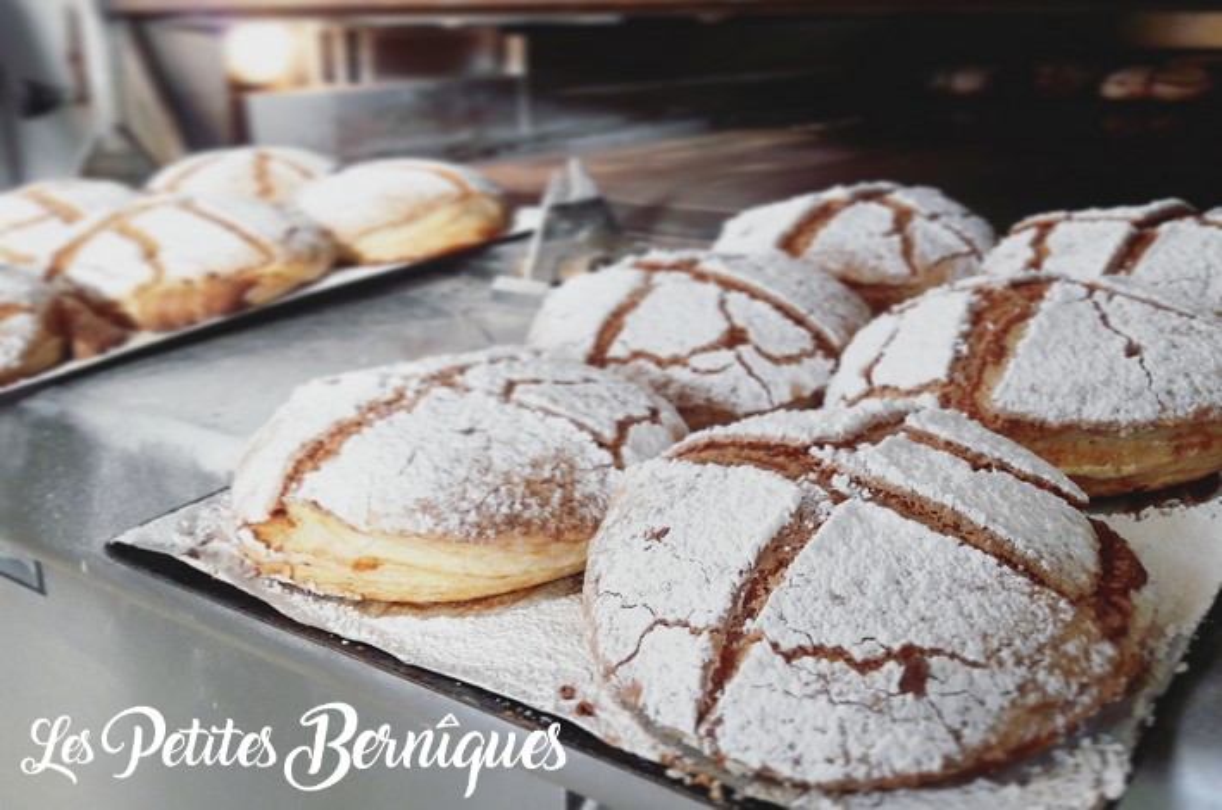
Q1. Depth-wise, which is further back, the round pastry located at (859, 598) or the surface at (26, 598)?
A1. The surface at (26, 598).

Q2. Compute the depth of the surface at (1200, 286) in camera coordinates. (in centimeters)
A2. Approx. 74.2 cm.

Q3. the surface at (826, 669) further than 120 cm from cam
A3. No.

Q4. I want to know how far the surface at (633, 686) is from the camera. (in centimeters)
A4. Approx. 52.6 cm.

